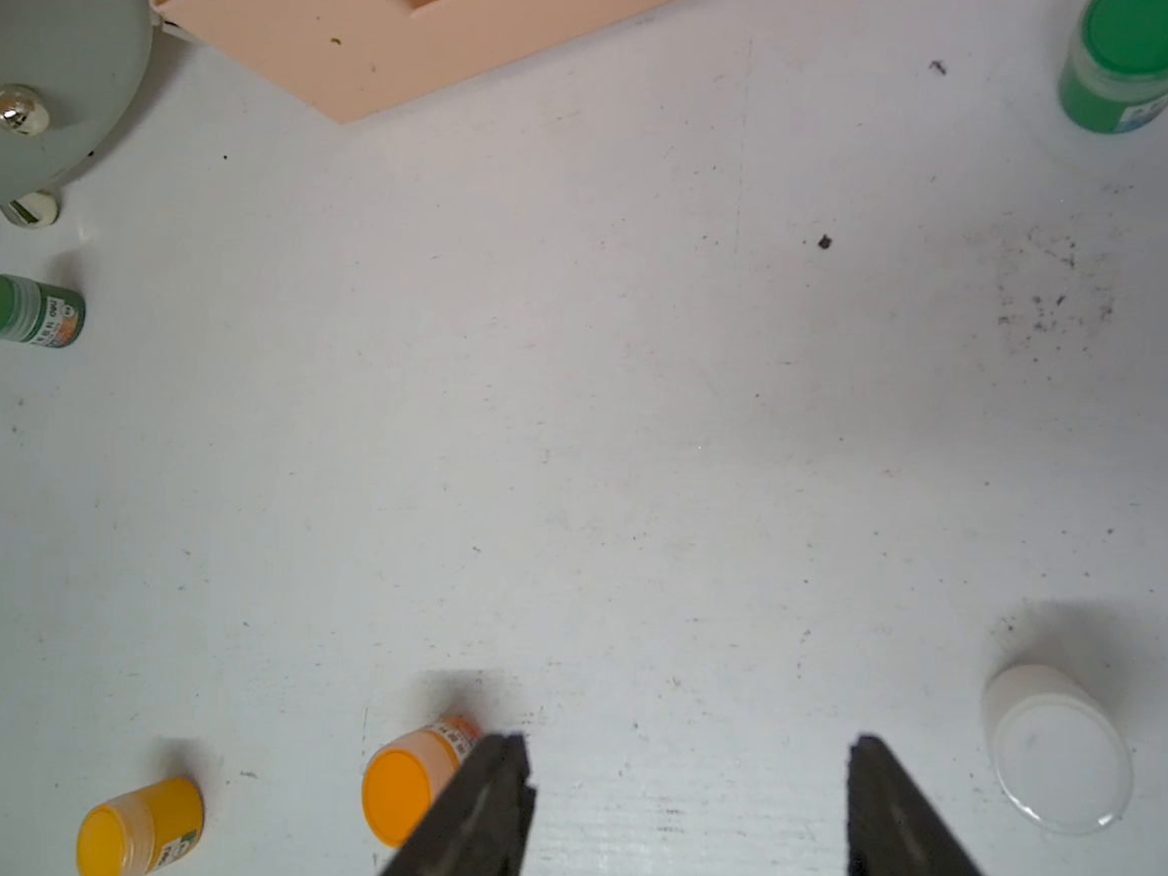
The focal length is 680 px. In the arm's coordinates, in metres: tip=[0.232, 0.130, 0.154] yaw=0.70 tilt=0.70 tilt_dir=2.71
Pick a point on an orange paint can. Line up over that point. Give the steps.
Orange paint can: at (398, 790)
Spot straight below the gripper: (817, 614)
Gap right in the picture ≈ -0.145 m
Gap up in the picture ≈ -0.060 m
Picture right, in the arm's axes = (cos(yaw), sin(yaw)) = (cos(0.70), sin(0.70)) = (0.765, 0.644)
Picture up, in the arm's axes = (-sin(yaw), cos(yaw)) = (-0.644, 0.765)
Move = gap right × picture right + gap up × picture up = -0.145 × (0.765, 0.644) + (-0.060) × (-0.644, 0.765) = (-0.072, -0.139) m
Goal = tip + move = (0.232, 0.130) + (-0.072, -0.139) = (0.160, -0.009) m
Length of the move = √((-0.072)² + (-0.139)²) = 0.157 m
Lined up to begin with (within 0.02 m)? 0.157 ≥ 0.02, so no
